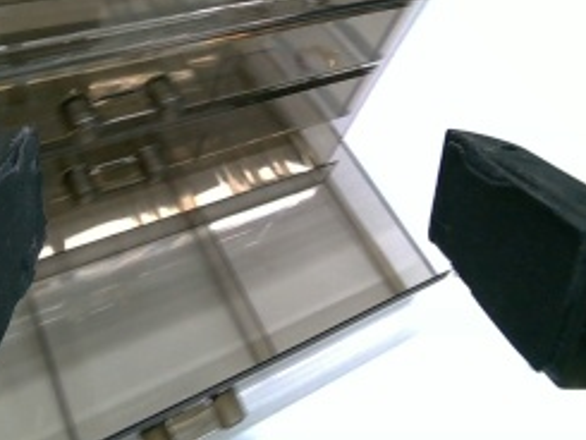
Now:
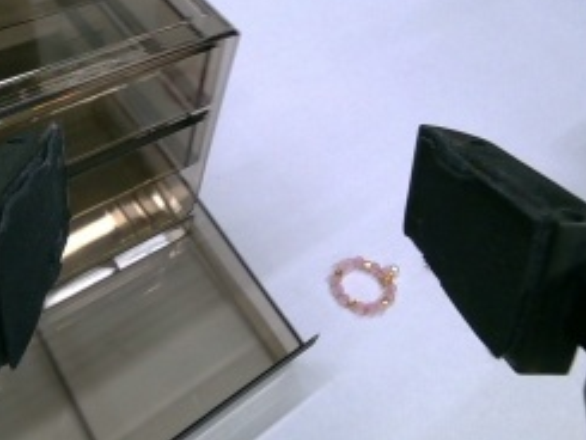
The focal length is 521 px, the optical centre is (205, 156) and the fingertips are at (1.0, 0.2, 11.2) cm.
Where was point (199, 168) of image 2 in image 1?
[348, 120]
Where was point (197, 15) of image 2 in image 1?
out of view
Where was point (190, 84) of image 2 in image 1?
[363, 39]
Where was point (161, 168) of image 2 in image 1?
[308, 117]
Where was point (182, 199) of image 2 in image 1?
[326, 148]
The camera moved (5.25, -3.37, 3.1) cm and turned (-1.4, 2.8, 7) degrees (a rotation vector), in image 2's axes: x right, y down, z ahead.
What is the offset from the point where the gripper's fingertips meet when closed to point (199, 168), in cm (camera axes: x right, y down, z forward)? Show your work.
Match in image 1: (348, 120)
Lens distortion: small
Without the rotation = (348, 120) rotated by (1.4, -2.8, -7) degrees = (315, 92)
Disparity in x = 315 - 199 = 116 px
Pixels from centre = 315 - 205 = 110 px
Depth = (focal length × move right - pixels from centre × move ahead) / disparity = (521 × 5.25 - 110 × 3.1) / 116 = (2735.25 - 341) / 116 = 2394.25 / 116 = 20.6 cm
Right of the camera = (x - centre x) × depth / focal length = (199 - 205) × 20.6 / 521 = -0.2 cm
Down from the camera = (y - centre y) × depth / focal length = (168 - 156) × 20.6 / 521 = 0.5 cm
Offset = (right, down, depth) - fingertips = (-0.2, 0.5, 20.6) - (1.0, 0.2, 11.2) = (-1.2, 0.3, 9.4) cm
Is that point where the fingertips would close? no
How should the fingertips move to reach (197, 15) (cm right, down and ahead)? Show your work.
Match in image 1: out of view, so can't triangulate
Estimated depth ≈ 15.6 cm
Right of the camera = (x - centre x) × depth / focal length = (197 - 205) × 15.6 / 521 = -0.2 cm
Down from the camera = (y - centre y) × depth / focal length = (15 - 156) × 15.6 / 521 = -4.2 cm
Offset = (right, down, depth) - fingertips = (-0.2, -4.2, 15.6) - (1.0, 0.2, 11.2) = (-1.2, -4.4, 4.4) cm
Is that point where the fingertips would close? no
